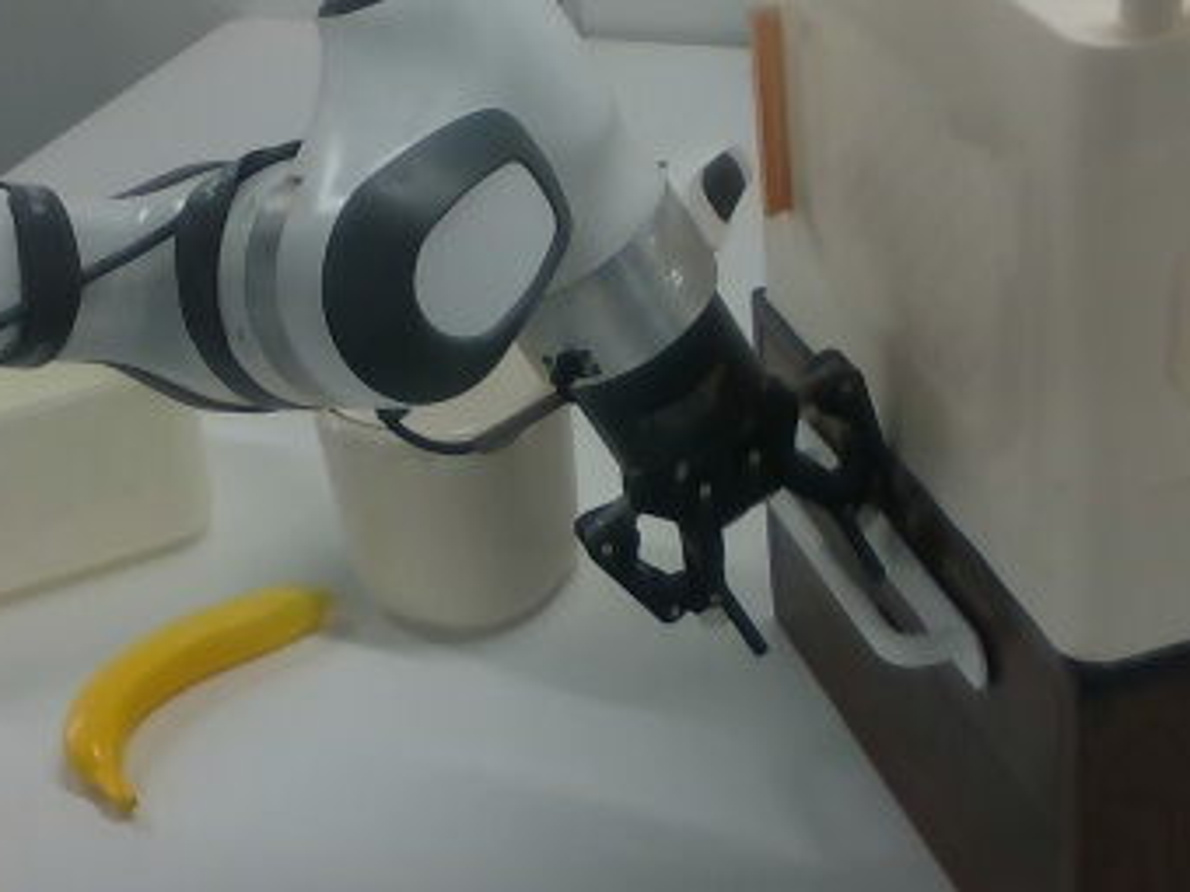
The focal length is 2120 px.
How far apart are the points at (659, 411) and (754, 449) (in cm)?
5.9
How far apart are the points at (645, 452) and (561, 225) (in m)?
0.13
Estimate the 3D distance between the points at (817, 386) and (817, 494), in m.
0.05
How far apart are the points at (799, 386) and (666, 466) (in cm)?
7.6
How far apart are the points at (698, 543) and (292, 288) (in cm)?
25.1
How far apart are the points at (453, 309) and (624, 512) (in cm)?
19.6
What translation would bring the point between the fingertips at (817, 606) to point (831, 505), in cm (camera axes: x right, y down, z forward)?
0.0, -4.6, -3.8
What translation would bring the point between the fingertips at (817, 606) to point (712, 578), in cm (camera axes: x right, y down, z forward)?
-5.1, -1.4, -3.6
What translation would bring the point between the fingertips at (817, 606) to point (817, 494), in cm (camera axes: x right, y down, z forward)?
-0.7, -5.0, -4.8
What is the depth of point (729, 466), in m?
0.90
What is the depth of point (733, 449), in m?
0.90
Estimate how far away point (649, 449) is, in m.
0.87
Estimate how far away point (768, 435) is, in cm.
90.0
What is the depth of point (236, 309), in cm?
76.7
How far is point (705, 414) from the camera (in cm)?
85.8
